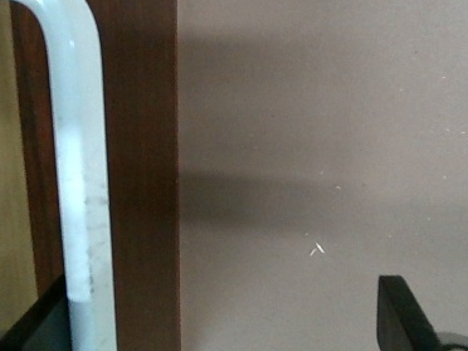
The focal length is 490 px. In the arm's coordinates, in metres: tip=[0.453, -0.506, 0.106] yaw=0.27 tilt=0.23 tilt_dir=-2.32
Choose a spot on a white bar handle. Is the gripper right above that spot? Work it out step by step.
White bar handle: at (82, 174)
Where the gripper would land: (287, 183)
Error right in the image ≈ -0.026 m
Error up in the image ≈ 0.057 m
Image right, in the arm's axes = (cos(yaw), sin(yaw)) = (cos(0.27), sin(0.27)) = (0.964, 0.267)
Image up, in the arm's axes = (-sin(yaw), cos(yaw)) = (-0.267, 0.964)
Move = error right × image right + error up × image up = -0.026 × (0.964, 0.267) + 0.057 × (-0.267, 0.964) = (-0.040, 0.048) m
Goal = tip + move = (0.453, -0.506) + (-0.040, 0.048) = (0.413, -0.458) m
Distance to move = √((-0.040)² + 0.048²) = 0.062 m
Lined up (within 0.02 m)? 0.062 ≥ 0.02, so no
